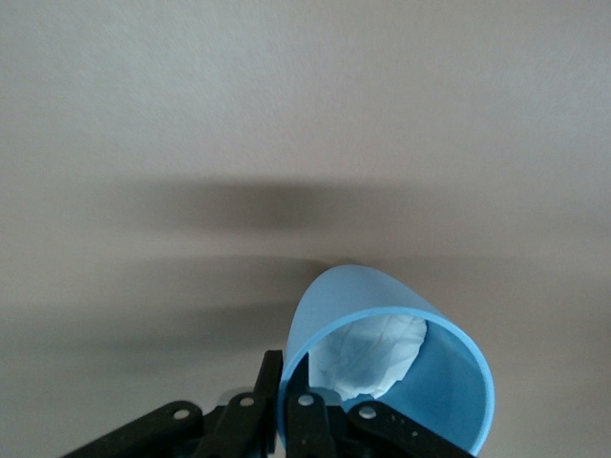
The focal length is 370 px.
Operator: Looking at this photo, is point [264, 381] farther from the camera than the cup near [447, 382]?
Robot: No.
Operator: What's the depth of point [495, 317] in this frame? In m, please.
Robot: About 0.276 m.
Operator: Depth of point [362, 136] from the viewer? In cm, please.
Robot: About 22.0 cm.
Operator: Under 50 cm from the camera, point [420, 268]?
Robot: Yes.
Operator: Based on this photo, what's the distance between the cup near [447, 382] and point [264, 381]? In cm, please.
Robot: About 9.1 cm.
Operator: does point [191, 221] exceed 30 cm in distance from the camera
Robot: No.
